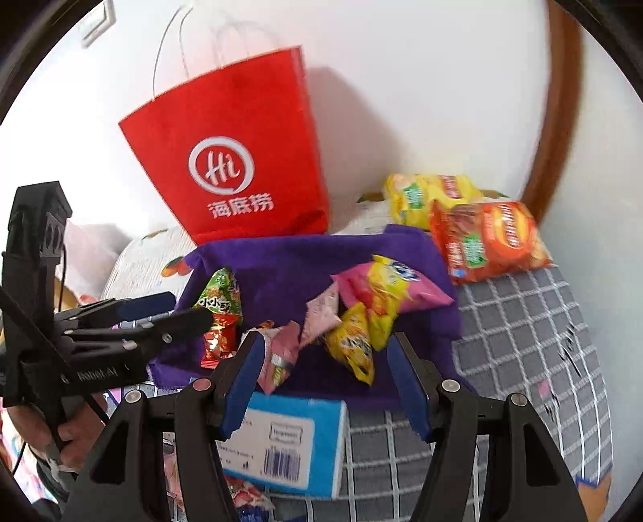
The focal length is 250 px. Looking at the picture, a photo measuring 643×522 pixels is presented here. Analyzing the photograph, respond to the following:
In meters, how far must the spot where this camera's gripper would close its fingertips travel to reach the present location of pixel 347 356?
0.088

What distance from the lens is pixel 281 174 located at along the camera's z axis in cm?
27.4

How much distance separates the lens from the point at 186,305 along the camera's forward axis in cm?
29.7

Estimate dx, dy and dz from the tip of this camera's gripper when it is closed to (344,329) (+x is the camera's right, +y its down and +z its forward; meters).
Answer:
(0.016, 0.016, 0.098)

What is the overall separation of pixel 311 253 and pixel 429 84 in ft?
1.069

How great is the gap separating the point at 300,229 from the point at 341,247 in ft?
0.229

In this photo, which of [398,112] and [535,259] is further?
[398,112]

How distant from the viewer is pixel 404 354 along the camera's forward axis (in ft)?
0.296

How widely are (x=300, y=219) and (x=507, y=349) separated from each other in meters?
0.319

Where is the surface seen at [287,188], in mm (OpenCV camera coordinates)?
(-48, -105, 292)

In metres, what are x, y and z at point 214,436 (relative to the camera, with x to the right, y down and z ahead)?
(-0.033, 0.048, 0.056)

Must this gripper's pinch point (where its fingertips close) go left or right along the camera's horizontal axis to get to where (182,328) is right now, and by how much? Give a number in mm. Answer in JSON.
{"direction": "left", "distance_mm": 84}

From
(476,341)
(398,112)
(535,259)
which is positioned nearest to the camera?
(476,341)

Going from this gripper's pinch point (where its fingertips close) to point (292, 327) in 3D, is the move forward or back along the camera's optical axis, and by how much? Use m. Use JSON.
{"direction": "forward", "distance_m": 0.102}

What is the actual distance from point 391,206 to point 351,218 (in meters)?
0.069

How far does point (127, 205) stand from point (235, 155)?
1.228 ft

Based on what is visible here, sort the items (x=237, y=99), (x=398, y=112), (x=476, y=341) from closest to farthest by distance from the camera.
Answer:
(x=237, y=99), (x=476, y=341), (x=398, y=112)

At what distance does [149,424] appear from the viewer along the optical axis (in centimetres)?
5.2

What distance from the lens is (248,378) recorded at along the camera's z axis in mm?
84

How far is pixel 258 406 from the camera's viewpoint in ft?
0.604

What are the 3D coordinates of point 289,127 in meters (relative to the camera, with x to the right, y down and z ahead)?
(-0.039, -0.155, 0.227)

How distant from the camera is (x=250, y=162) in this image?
256 millimetres

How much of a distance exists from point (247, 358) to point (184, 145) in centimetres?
26.4

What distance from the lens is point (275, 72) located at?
17.5 centimetres

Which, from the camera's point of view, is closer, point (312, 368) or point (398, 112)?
point (312, 368)

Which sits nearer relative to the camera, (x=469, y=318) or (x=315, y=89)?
(x=469, y=318)

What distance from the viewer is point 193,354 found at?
27.6 cm
